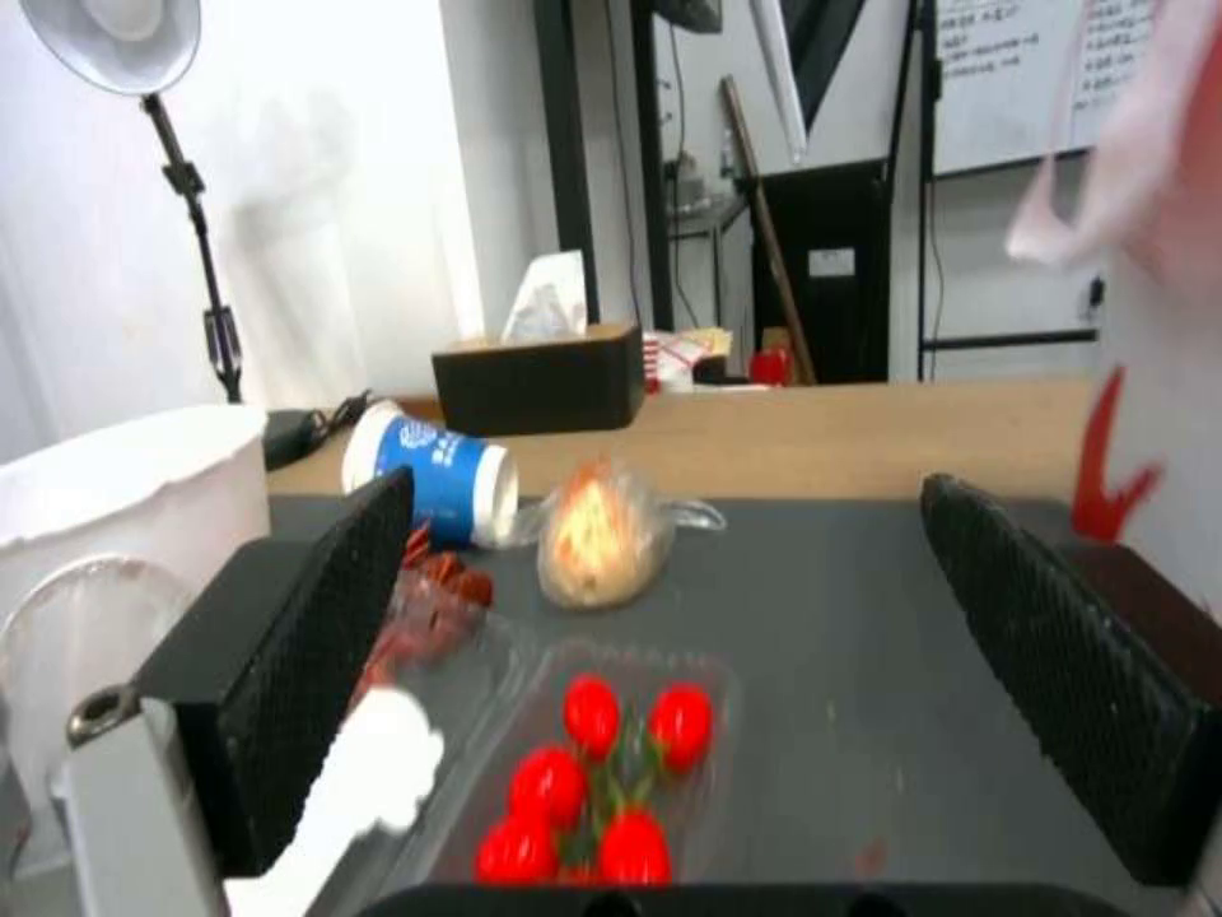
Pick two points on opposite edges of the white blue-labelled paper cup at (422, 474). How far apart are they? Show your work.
True size ≈ 13.4 cm
Edge pixels: (349, 444), (514, 512)
Size in the image = √((514 − 349)² + (512 − 444)²) = 178 px
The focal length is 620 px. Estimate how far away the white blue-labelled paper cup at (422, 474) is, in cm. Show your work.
Depth = focal length × true size ÷ size in the image = 620 × 13.4 ÷ 178 = 46.7 cm
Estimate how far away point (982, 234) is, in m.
2.34
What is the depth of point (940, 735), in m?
0.29
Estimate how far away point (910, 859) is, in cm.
24.2
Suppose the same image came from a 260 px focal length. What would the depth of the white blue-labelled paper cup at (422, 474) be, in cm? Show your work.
Depth = focal length × true size ÷ size in the image = 260 × 13.4 ÷ 178 = 19.6 cm
